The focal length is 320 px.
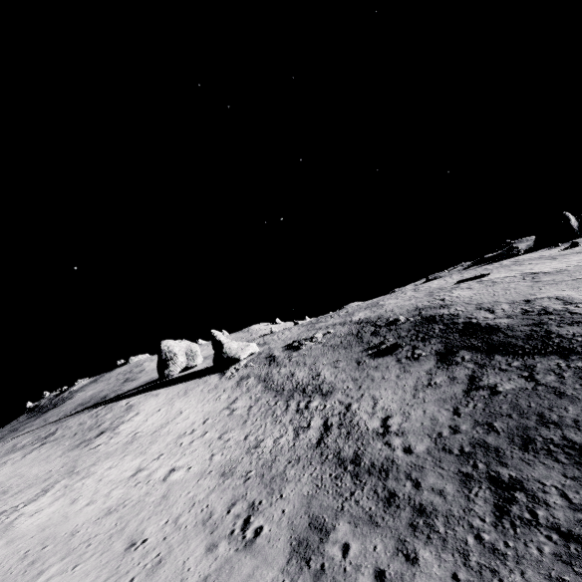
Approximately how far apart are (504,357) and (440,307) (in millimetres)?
17975

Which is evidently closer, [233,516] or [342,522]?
[342,522]

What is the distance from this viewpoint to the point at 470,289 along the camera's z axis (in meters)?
44.1

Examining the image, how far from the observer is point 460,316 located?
34.2 meters

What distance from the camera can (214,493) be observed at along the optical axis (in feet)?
59.7

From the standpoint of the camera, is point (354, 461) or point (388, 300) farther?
point (388, 300)

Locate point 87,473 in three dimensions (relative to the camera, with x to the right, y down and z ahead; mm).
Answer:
(-15703, 14123, 24418)

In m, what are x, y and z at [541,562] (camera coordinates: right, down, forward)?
(6.03, 6.56, 7.85)

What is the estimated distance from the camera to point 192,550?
13.4 metres

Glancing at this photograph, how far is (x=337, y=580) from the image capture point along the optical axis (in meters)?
9.59

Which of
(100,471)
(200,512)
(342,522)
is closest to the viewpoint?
(342,522)

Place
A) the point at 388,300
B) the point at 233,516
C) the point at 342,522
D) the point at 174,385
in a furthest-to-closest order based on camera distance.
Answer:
the point at 388,300 → the point at 174,385 → the point at 233,516 → the point at 342,522

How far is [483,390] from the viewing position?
1899 cm

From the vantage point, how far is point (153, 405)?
128 feet

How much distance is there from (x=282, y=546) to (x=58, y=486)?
20.5 m

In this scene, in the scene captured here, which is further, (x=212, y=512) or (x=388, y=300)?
(x=388, y=300)

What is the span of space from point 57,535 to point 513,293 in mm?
43043

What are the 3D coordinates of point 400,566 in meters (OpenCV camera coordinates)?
(3.12, 7.92, 9.28)

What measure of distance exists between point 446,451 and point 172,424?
2615 cm

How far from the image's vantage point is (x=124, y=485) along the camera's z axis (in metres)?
21.6

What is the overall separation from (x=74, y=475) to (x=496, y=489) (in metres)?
28.3

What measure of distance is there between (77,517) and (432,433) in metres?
20.8

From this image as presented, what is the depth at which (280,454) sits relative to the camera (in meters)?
20.9
